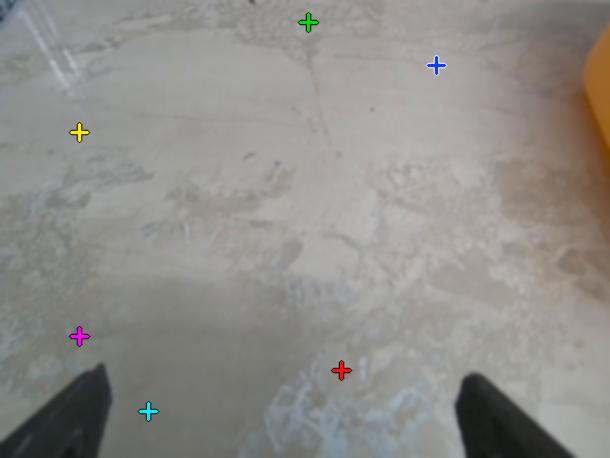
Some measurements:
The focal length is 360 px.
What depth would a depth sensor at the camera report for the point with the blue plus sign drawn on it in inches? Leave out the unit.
10.2
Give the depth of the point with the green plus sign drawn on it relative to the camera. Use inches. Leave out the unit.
11.1
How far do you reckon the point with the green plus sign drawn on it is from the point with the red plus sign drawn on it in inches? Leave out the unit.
9.7
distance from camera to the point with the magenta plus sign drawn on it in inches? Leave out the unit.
6.3
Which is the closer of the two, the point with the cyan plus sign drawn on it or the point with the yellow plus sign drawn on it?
point with the cyan plus sign drawn on it
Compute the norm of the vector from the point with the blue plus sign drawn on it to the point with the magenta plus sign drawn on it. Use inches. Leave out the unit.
10.5
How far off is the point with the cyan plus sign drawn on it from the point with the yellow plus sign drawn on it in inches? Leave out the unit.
6.4
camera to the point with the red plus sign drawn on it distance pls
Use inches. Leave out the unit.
6.3
